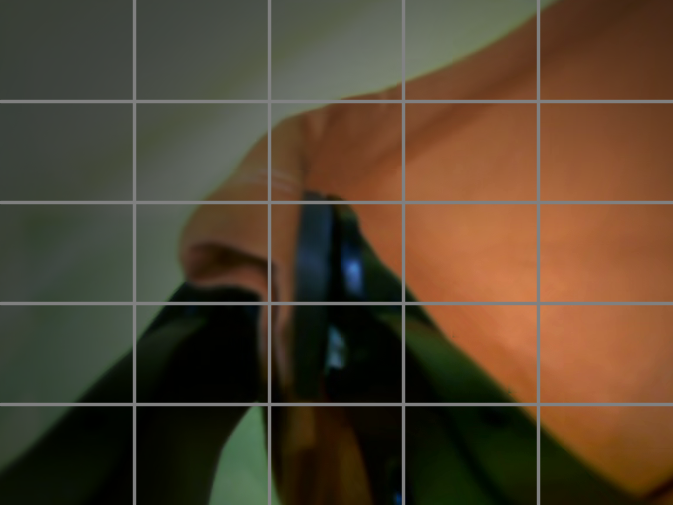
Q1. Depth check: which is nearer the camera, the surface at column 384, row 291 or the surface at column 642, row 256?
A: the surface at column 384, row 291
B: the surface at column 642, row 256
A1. A

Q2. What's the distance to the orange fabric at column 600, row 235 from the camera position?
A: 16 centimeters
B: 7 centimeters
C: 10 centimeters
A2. A

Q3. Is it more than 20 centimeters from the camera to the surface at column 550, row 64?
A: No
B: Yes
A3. A

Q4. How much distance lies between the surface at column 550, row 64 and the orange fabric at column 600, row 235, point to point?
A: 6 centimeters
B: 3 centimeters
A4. A

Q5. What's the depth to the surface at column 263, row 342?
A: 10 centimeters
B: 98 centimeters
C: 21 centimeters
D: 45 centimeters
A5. A

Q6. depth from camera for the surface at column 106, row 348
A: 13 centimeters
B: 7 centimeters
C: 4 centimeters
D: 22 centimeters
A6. A

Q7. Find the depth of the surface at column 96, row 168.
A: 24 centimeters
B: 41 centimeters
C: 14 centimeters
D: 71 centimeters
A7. C

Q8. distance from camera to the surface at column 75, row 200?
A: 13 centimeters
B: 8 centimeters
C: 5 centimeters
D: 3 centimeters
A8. A

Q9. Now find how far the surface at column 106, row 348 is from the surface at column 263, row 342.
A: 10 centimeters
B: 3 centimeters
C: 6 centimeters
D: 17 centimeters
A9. C

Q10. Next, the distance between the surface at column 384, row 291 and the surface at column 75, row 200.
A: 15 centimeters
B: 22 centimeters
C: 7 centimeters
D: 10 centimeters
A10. D

